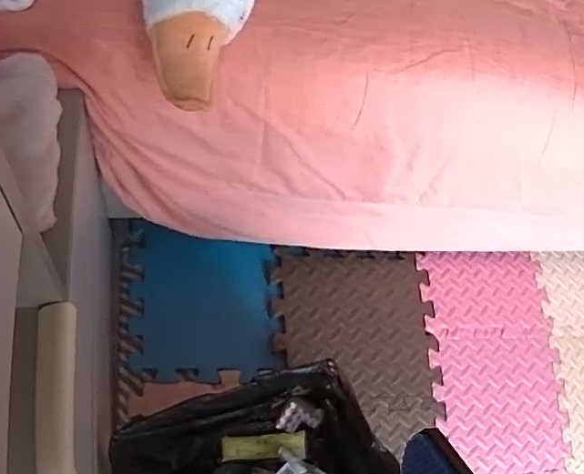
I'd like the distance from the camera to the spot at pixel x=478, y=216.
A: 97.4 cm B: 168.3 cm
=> A: 97.4 cm
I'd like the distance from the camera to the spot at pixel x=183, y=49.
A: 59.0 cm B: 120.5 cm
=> A: 59.0 cm
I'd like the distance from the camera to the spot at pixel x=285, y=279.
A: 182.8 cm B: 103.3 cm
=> B: 103.3 cm
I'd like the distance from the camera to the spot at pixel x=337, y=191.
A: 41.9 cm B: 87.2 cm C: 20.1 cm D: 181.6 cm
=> B: 87.2 cm
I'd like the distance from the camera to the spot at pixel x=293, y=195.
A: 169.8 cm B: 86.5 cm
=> B: 86.5 cm
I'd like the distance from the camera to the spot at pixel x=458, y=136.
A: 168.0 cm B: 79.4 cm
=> B: 79.4 cm
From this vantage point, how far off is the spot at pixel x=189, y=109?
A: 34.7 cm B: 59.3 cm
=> B: 59.3 cm
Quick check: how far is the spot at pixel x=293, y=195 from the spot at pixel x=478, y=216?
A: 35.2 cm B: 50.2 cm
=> A: 35.2 cm
